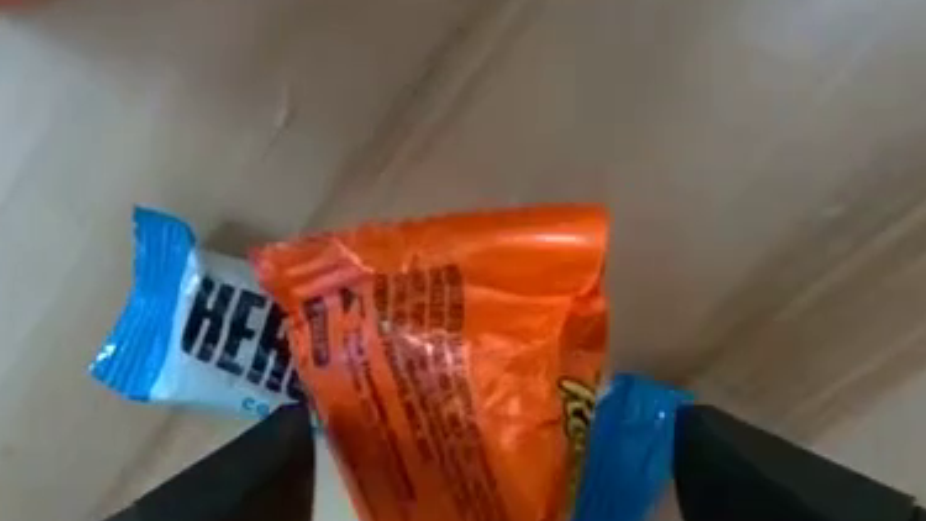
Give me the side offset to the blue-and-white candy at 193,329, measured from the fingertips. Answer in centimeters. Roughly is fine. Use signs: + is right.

-5

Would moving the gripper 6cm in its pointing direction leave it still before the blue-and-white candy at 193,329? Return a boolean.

false

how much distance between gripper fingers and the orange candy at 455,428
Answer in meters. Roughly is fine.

0.02

